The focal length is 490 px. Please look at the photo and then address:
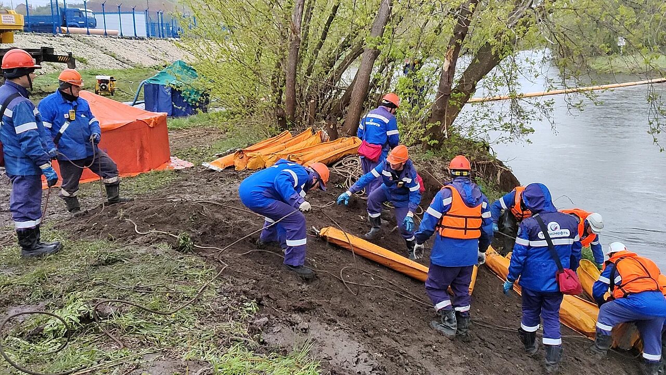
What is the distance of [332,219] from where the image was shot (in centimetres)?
696

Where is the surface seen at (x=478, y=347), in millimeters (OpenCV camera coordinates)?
(1470, 1611, 4969)

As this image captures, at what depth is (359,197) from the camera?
25.3ft

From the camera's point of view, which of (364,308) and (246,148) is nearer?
(364,308)

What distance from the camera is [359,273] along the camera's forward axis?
18.0 ft

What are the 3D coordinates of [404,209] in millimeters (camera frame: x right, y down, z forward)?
(911, 284, 6332)

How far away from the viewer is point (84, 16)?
3309cm

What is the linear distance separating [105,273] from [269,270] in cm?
148

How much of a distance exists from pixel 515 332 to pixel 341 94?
6661 millimetres

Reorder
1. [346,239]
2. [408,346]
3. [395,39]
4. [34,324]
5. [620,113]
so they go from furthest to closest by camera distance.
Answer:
1. [620,113]
2. [395,39]
3. [346,239]
4. [408,346]
5. [34,324]

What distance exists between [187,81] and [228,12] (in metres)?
4.27

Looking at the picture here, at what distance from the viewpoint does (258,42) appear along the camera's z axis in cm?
981

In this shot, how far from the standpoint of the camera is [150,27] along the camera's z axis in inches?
1510

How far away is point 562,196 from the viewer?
463 inches

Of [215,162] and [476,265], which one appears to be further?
[215,162]

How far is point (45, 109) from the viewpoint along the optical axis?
5.75 metres

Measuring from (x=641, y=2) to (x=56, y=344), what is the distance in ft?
27.4

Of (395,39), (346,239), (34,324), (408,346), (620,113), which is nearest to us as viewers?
(34,324)

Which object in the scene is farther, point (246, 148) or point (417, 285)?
point (246, 148)

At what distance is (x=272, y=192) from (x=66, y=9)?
111 feet

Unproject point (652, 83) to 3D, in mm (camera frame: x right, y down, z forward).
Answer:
(5082, -1650, 7844)

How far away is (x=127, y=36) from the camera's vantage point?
32562 millimetres

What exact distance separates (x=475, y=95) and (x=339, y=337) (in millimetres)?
10263
